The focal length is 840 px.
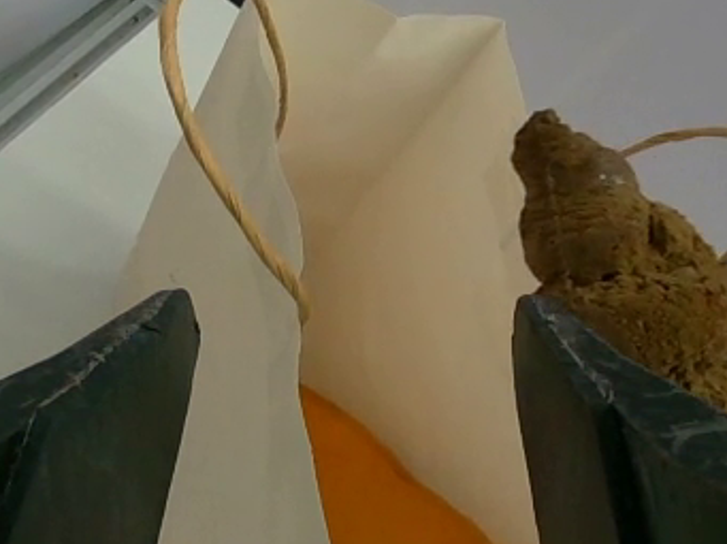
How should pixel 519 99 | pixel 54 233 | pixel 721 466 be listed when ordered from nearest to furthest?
pixel 721 466 < pixel 519 99 < pixel 54 233

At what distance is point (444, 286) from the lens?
1.333ft

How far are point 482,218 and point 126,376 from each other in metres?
0.278

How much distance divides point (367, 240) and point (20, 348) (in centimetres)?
22.2

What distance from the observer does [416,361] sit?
1.399ft

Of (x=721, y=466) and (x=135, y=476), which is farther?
(x=135, y=476)

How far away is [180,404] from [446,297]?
269 millimetres

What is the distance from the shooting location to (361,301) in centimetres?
49.3

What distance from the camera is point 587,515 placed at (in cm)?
9.6

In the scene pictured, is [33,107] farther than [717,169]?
No

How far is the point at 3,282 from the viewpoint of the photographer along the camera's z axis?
0.529m

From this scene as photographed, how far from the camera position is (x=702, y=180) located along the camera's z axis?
747 millimetres

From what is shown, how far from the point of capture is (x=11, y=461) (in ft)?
0.271

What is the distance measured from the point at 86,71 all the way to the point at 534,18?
371 millimetres

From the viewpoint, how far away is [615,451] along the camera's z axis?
0.085 m

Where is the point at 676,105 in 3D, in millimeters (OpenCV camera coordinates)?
(270, -143, 706)

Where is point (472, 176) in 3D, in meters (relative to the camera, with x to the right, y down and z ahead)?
(0.051, -0.045, 0.385)
